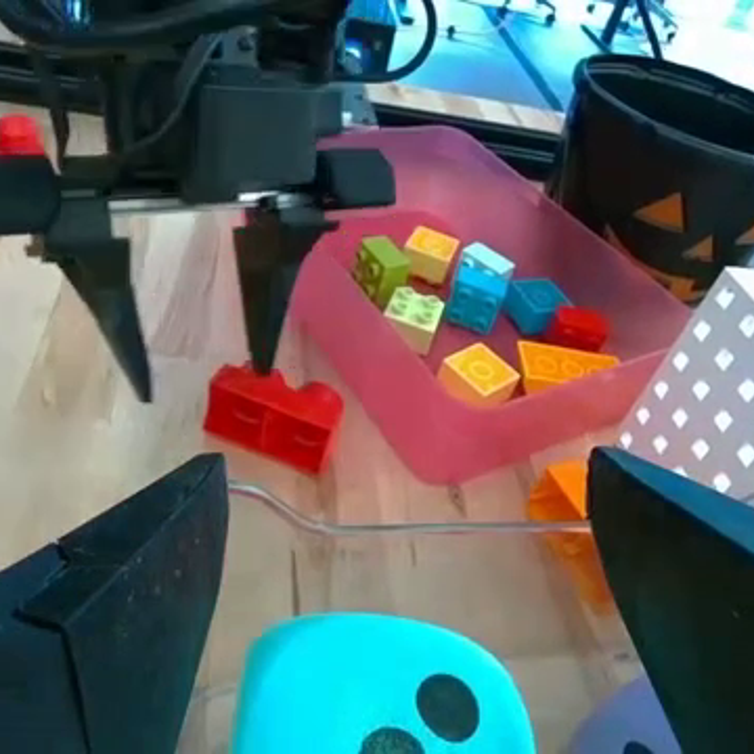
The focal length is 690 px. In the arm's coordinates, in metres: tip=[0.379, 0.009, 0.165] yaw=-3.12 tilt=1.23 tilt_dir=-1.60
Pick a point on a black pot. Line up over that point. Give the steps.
Black pot: at (698, 179)
Where the gripper would land: (343, 734)
Offset right in the image ≈ 0.203 m
Offset up in the image ≈ 0.319 m
Image right, in the arm's axes = (cos(yaw), sin(yaw)) = (cos(-3.12), sin(-3.12)) = (-1.000, -0.022)
Image up, in the arm's axes = (-sin(yaw), cos(yaw)) = (0.022, -1.000)
Move = offset right × image right + offset up × image up = 0.203 × (-1.000, -0.022) + 0.319 × (0.022, -1.000) = (-0.196, -0.323) m
New position = tip + move = (0.379, 0.009) + (-0.196, -0.323) = (0.183, -0.314) m
Distance to move = √((-0.196)² + (-0.323)²) = 0.378 m
Lined up to begin with (within 0.02 m)? 0.378 ≥ 0.02, so no
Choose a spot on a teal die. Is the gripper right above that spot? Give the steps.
Teal die: at (363, 681)
Where the gripper would land: (343, 734)
Offset right in the image ≈ 0.004 m
Offset up in the image ≈ 0.014 m
Image right, in the arm's axes = (cos(yaw), sin(yaw)) = (cos(-3.12), sin(-3.12)) = (-1.000, -0.022)
Image up, in the arm's axes = (-sin(yaw), cos(yaw)) = (0.022, -1.000)
Move = offset right × image right + offset up × image up = 0.004 × (-1.000, -0.022) + 0.014 × (0.022, -1.000) = (-0.004, -0.014) m
New position = tip + move = (0.379, 0.009) + (-0.004, -0.014) = (0.375, -0.005) m
Distance to move = √((-0.004)² + (-0.014)²) = 0.015 m
Lined up (within 0.02 m)? 0.015 < 0.02, so yes
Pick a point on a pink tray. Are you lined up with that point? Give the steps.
Pink tray: at (413, 428)
Where the gripper would land: (343, 734)
Offset right in the image ≈ 0.038 m
Offset up in the image ≈ 0.166 m
Image right, in the arm's axes = (cos(yaw), sin(yaw)) = (cos(-3.12), sin(-3.12)) = (-1.000, -0.022)
Image up, in the arm's axes = (-sin(yaw), cos(yaw)) = (0.022, -1.000)
Move = offset right × image right + offset up × image up = 0.038 × (-1.000, -0.022) + 0.166 × (0.022, -1.000) = (-0.034, -0.167) m
New position = tip + move = (0.379, 0.009) + (-0.034, -0.167) = (0.345, -0.158) m
Distance to move = √((-0.034)² + (-0.167)²) = 0.170 m
Lined up (within 0.02 m)? 0.170 ≥ 0.02, so no
